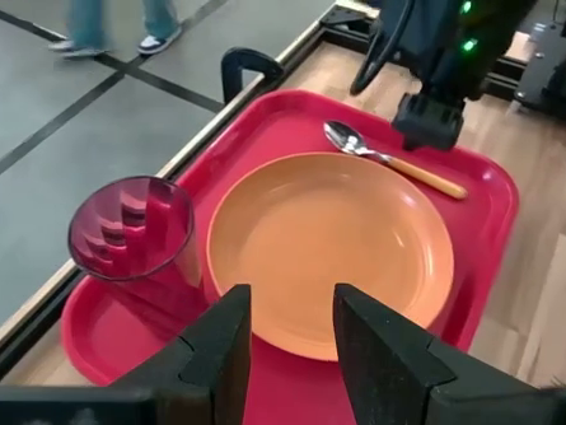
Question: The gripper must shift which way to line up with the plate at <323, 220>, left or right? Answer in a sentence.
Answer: The answer is right.

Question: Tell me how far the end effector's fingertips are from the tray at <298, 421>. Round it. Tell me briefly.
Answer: Approximately 29 cm.

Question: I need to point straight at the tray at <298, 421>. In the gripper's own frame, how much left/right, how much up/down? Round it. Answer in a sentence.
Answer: To line the gripper up with the tray at <298, 421> in its own frame, it should move 2 cm to the right and 22 cm down.

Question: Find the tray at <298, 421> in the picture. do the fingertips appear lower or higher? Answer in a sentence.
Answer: The fingertips are higher in the picture.

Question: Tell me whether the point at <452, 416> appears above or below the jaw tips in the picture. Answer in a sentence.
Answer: In the picture, the point at <452, 416> is below the jaw tips.

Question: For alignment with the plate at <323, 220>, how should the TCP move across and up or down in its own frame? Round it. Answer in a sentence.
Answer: Shift 6 cm to the right and 9 cm down.

